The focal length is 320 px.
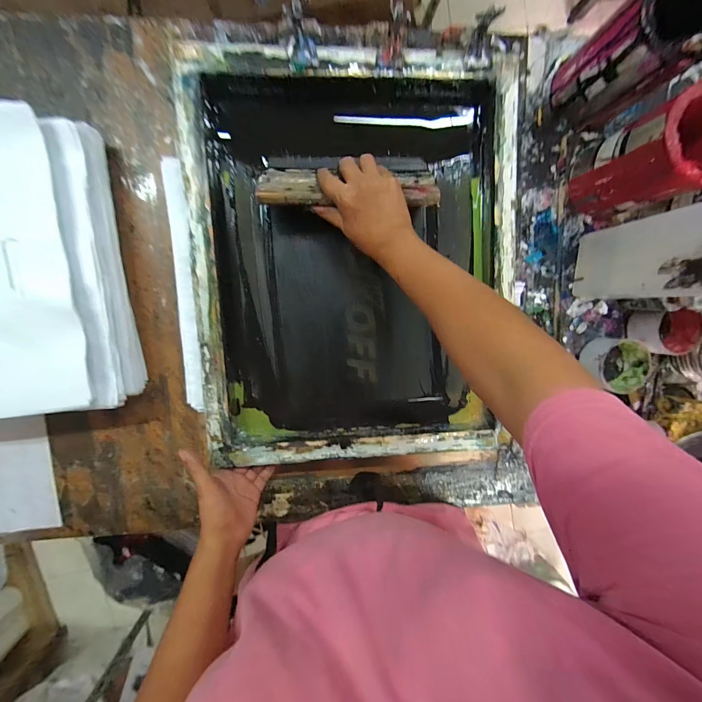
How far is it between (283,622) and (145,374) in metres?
0.385

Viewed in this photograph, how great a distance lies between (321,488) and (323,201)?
44.1cm

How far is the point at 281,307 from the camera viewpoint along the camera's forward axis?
493mm

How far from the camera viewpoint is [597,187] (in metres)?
0.445

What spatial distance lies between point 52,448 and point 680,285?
0.863m

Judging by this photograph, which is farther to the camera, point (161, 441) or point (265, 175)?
point (161, 441)

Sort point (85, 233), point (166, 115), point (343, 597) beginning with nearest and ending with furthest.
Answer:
point (343, 597) → point (85, 233) → point (166, 115)

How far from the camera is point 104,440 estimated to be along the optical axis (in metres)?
0.495

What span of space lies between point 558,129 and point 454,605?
636mm

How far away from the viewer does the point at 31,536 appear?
1298 mm

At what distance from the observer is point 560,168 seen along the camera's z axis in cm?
49.6

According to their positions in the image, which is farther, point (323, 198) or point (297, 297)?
point (297, 297)

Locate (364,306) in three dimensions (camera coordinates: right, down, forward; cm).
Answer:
(2.0, -6.9, 49.4)

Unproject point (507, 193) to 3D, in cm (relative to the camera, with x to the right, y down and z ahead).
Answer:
(22.4, -22.5, 45.8)

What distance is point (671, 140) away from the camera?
13.71 inches

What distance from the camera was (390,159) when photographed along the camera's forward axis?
1.554ft

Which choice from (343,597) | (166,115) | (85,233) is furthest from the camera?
(166,115)

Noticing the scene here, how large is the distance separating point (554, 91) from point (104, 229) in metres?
0.671

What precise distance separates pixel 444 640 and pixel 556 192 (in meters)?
0.587

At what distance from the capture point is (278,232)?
0.475 metres

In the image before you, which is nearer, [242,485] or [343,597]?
[343,597]

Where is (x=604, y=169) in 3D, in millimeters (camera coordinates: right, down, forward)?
(338, -242, 427)

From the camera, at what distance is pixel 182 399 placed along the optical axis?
1.639 feet
